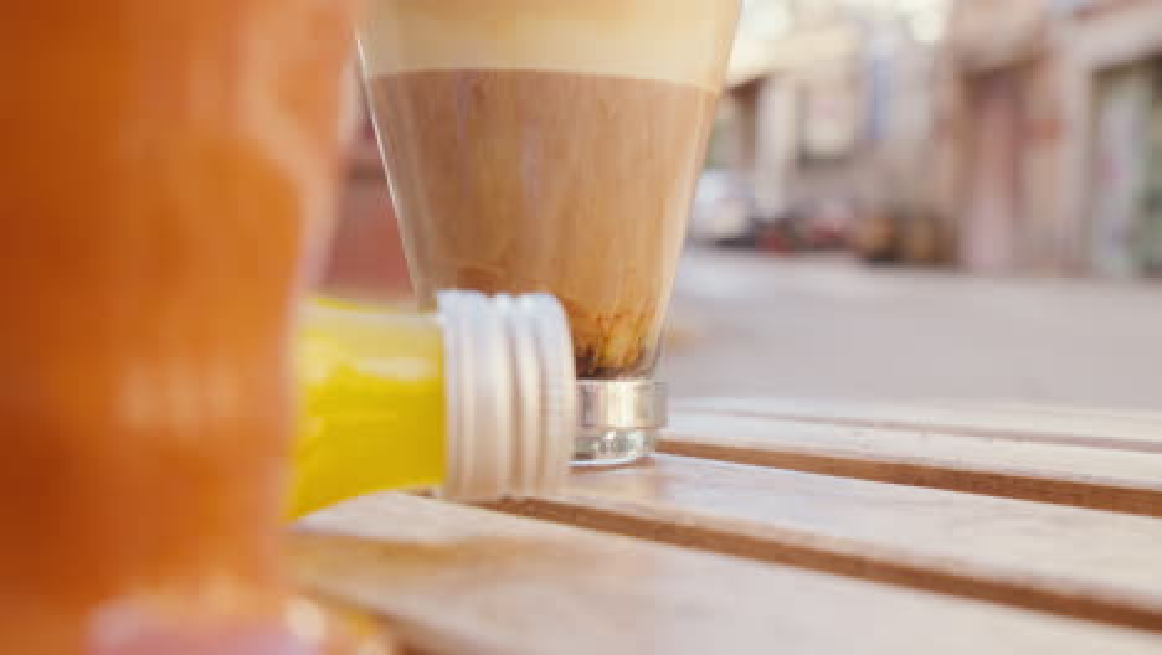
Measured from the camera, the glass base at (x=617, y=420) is 45.9cm away.
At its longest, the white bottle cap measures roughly 3.7cm.
